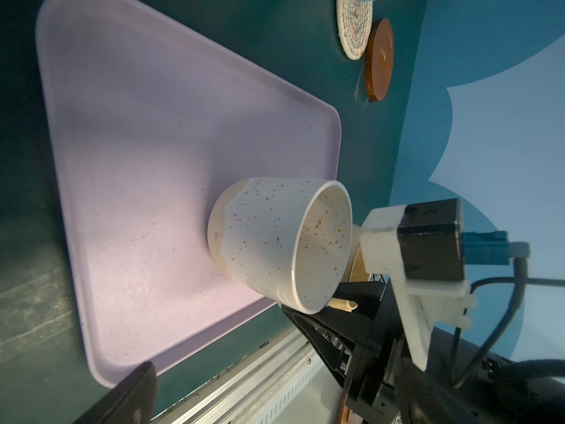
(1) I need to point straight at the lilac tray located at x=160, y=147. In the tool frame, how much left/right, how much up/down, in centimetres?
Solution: left: 7.3; up: 6.5
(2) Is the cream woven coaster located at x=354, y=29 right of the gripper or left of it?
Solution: right
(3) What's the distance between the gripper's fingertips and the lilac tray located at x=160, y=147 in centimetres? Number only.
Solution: 14.3
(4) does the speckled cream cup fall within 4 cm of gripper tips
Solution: No
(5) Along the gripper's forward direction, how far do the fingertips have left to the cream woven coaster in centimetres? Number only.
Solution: 32.9
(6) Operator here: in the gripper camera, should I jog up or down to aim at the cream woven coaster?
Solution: up
